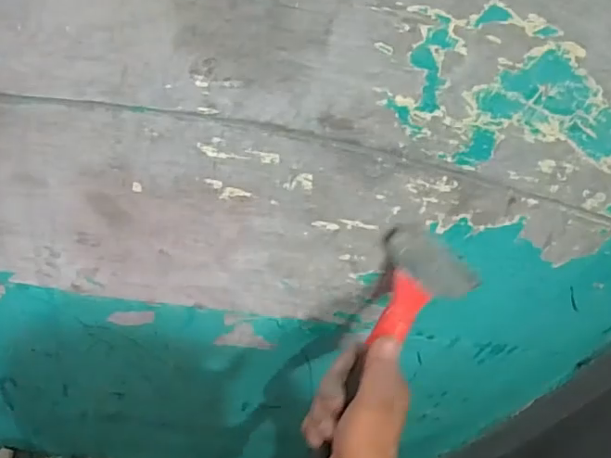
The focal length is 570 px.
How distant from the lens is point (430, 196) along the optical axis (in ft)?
1.279

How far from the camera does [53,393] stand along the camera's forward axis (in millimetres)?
616

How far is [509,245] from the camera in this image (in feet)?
1.409

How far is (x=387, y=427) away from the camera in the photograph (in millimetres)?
409

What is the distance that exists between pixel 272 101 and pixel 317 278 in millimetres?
179

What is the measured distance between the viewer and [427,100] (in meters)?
0.324

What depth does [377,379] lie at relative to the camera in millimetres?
413

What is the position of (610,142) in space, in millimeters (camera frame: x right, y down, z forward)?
(202, -67, 344)

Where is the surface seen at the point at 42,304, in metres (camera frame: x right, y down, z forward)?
(-0.236, 0.059, 0.470)

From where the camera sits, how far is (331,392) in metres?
0.438

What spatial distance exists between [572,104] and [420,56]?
0.103 meters

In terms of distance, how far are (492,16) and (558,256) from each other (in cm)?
23.4

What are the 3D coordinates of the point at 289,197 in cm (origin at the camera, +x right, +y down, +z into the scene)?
(-1.1, -2.2, 38.7)

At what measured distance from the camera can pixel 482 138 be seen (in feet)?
1.139

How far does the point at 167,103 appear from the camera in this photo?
0.319m
